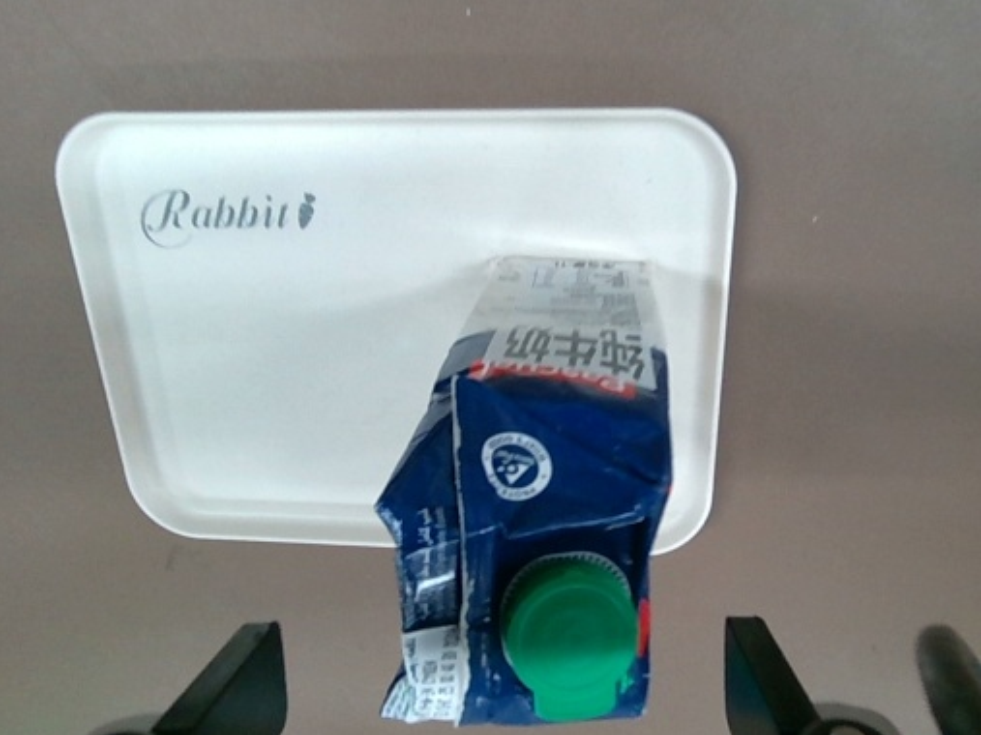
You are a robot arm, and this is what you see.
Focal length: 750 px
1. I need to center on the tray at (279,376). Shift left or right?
Left.
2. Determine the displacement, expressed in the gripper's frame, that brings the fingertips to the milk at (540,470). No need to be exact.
Right: 1 centimetre / up: 3 centimetres / forward: 1 centimetre.
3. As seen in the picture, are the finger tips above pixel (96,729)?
Yes.
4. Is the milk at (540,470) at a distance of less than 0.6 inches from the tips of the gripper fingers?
No.
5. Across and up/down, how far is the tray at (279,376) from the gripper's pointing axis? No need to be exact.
To line the gripper up with the tray at (279,376) in its own frame, it should move 12 centimetres left and 3 centimetres up.
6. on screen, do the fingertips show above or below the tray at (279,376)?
The fingertips appear below the tray at (279,376) in the photo.
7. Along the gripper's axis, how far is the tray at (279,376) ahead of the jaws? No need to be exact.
Approx. 22 centimetres.
